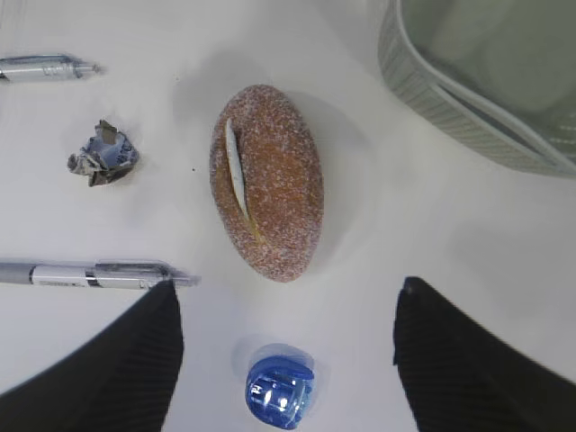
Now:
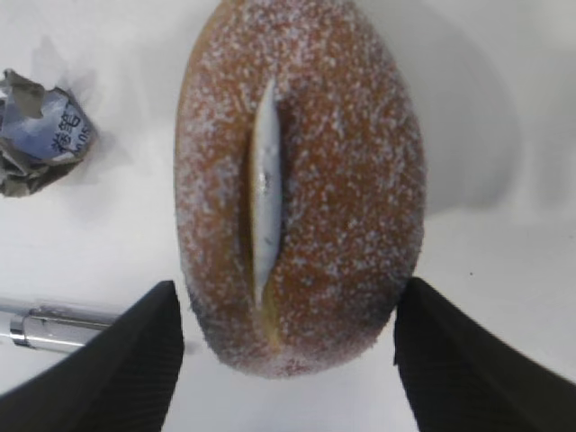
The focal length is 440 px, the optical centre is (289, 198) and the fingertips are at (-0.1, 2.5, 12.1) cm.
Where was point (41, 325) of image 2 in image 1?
[105, 271]
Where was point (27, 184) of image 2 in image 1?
[106, 178]
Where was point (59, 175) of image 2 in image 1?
[121, 176]
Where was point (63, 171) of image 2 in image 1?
[123, 174]
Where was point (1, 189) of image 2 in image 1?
[92, 179]
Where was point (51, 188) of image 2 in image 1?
[113, 187]
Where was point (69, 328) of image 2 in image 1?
[124, 271]
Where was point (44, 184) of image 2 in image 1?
[114, 180]
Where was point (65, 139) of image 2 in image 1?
[123, 157]
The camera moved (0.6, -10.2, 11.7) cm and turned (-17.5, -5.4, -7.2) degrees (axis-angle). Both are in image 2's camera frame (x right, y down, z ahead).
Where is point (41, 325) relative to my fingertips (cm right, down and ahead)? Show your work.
In image 1: (105, 271)
Lens distortion: small
Without the rotation = (105, 271) rotated by (17.5, 5.4, 7.2) degrees = (153, 115)
Parallax in y = 115 - 325 = -210 px
Pixels from centre = 115 - 198 = -83 px
Depth = (focal length * move down - pixels from centre * move ahead) / parallax = (440 * (-10.2) - (-83) * 11.7) / (-210) = (-4488 - (-971.1)) / (-210) = -3516.9 / (-210) = 16.7 cm
Right of the camera = (x - centre x) * depth / focal length = (41 - 289) * 16.7 / 440 = -9.4 cm
Down from the camera = (y - centre y) * depth / focal length = (325 - 198) * 16.7 / 440 = 4.8 cm
From the fingertips = (right, down, depth) - fingertips = (-9.4, 4.8, 16.7) - (-0.1, 2.5, 12.1) = (-9.3, 2.3, 4.6) cm
Between the fingers? no
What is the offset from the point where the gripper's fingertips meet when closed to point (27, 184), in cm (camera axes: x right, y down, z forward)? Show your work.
In image 1: (106, 178)
Lens distortion: small
Without the rotation = (106, 178) rotated by (17.5, 5.4, 7.2) degrees = (155, 19)
Parallax in y = 19 - 184 = -165 px
Pixels from centre = 19 - 198 = -179 px
Depth = (focal length * move down - pixels from centre * move ahead) / parallax = (440 * (-10.2) - (-179) * 11.7) / (-165) = (-4488 - (-2094.3)) / (-165) = -2393.7 / (-165) = 14.5 cm
Right of the camera = (x - centre x) * depth / focal length = (27 - 289) * 14.5 / 440 = -8.6 cm
Down from the camera = (y - centre y) * depth / focal length = (184 - 198) * 14.5 / 440 = -0.5 cm
From the fingertips = (right, down, depth) - fingertips = (-8.6, -0.5, 14.5) - (-0.1, 2.5, 12.1) = (-8.5, -3.0, 2.4) cm
Between the fingers? no
